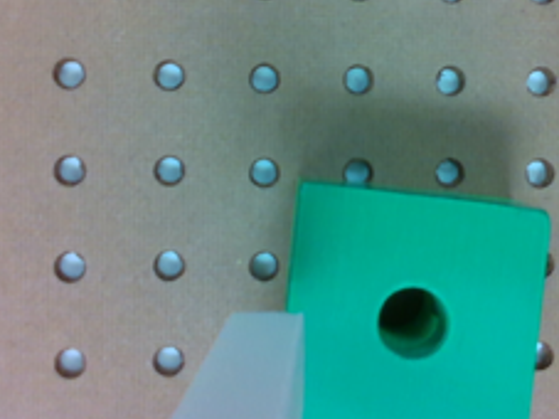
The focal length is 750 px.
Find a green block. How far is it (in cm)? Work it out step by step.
Pixel: (444, 338)
Opposite edges: (289, 307), (539, 332)
Size in the image = √((539 - 289)² + (332 - 307)²) = 251 px
Real size ≈ 5.9 cm
Distance from the camera = focal length × real size / size in the image = 750 × 5.9 / 251 = 17.6 cm
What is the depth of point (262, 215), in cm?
20.3
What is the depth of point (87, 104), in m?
0.198
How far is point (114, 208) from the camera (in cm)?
19.9
